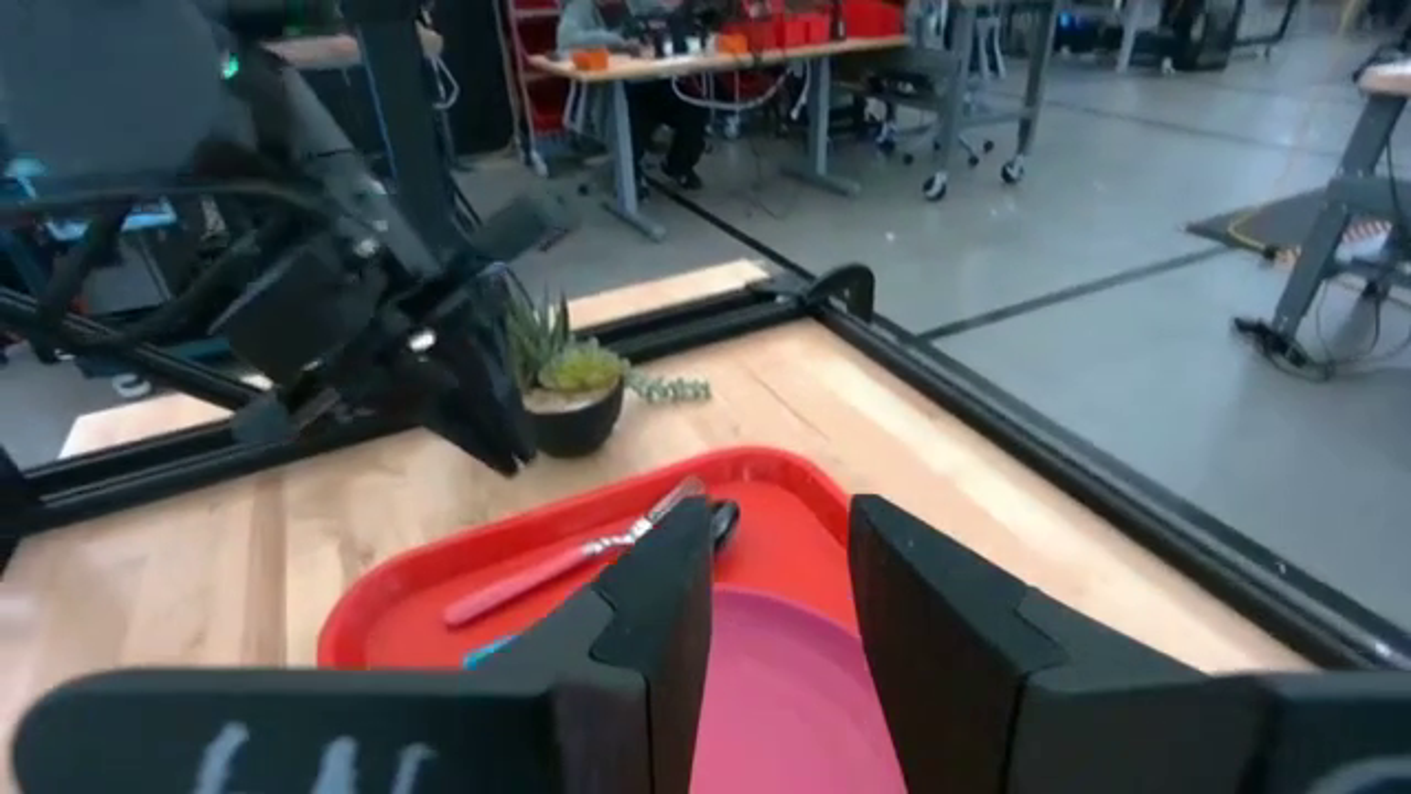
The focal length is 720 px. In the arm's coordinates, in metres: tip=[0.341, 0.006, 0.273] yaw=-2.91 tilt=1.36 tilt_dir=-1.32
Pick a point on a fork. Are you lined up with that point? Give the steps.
Fork: pixel (578, 559)
Going straight down, the gripper lands: below the picture
Error right in the picture ≈ -0.122 m
Error up in the picture ≈ 0.266 m
Picture right, in the arm's axes = (cos(yaw), sin(yaw)) = (cos(-2.91), sin(-2.91)) = (-0.973, -0.230)
Picture up, in the arm's axes = (-sin(yaw), cos(yaw)) = (0.230, -0.973)
Move = error right · picture right + error up · picture up = -0.122 · (-0.973, -0.230) + 0.266 · (0.230, -0.973) = (0.180, -0.231) m
Target = tip + move = (0.341, 0.006) + (0.180, -0.231) = (0.521, -0.225) m
Length of the move = √(0.180² + (-0.231)²) = 0.293 m
Lined up (within 0.02 m)? 0.293 ≥ 0.02, so no
